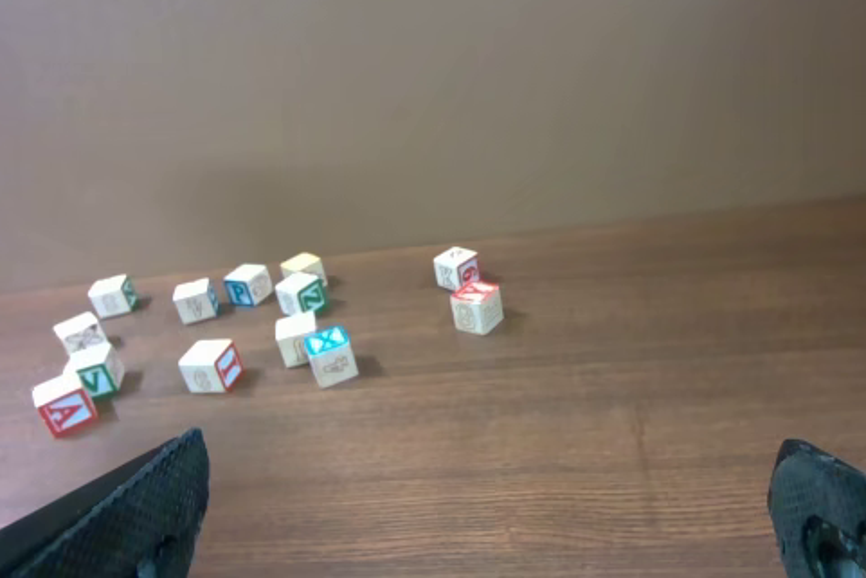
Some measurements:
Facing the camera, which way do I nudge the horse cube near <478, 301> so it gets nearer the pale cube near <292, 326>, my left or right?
Right.
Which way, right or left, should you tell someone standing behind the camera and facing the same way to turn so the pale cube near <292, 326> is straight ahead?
Left.
